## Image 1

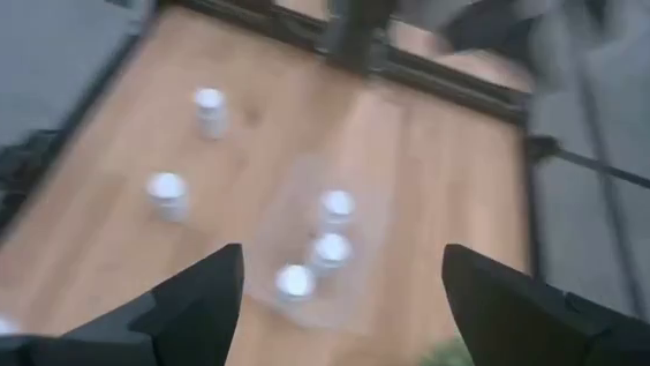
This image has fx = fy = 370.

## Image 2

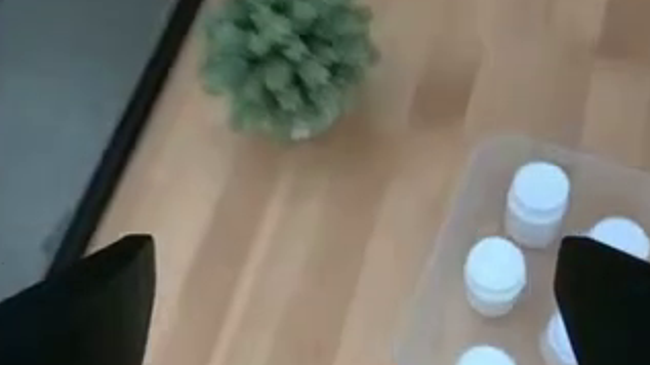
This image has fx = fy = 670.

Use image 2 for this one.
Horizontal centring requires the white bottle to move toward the left.
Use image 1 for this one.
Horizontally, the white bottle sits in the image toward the left.
